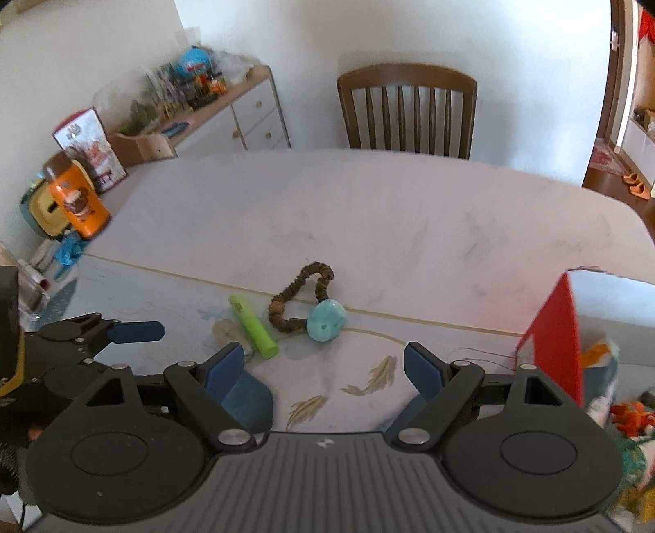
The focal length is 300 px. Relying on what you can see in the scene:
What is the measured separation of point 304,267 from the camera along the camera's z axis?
336mm

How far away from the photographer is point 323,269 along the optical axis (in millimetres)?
303

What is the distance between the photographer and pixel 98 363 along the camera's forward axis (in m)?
0.149

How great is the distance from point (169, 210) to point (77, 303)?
9.06 inches

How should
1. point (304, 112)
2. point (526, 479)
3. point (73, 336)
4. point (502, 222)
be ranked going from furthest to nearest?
point (304, 112), point (502, 222), point (73, 336), point (526, 479)

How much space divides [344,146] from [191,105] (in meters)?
0.624

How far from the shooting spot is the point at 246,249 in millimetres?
372

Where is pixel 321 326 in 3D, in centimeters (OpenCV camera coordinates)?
(-0.3, 4.4, 25.9)

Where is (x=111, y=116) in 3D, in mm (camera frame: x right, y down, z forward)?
(-637, -472, 662)

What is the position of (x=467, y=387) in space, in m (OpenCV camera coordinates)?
(0.039, 0.031, 0.074)

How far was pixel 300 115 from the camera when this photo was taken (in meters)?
1.119

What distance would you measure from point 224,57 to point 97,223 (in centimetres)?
84.8

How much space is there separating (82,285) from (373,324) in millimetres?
475

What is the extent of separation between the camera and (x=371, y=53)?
2.770 ft

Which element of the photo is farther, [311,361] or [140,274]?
[140,274]

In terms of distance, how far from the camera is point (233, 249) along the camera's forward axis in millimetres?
377

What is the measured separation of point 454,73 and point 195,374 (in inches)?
38.83

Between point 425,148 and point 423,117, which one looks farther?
point 425,148

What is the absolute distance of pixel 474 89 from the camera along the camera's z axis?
713 mm

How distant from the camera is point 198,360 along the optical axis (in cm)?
28.0

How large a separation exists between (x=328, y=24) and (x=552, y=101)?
2.717 feet

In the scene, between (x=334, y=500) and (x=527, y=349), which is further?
(x=527, y=349)

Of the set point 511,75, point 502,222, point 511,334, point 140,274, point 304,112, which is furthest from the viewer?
point 304,112
